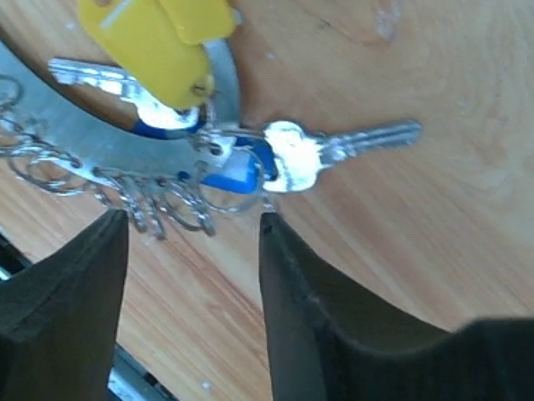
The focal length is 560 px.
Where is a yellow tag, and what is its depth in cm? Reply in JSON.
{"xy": [120, 13], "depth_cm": 16.6}
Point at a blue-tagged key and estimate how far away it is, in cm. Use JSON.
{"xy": [240, 174], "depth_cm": 18.4}
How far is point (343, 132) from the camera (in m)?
0.173
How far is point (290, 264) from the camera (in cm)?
10.4
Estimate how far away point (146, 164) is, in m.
0.190
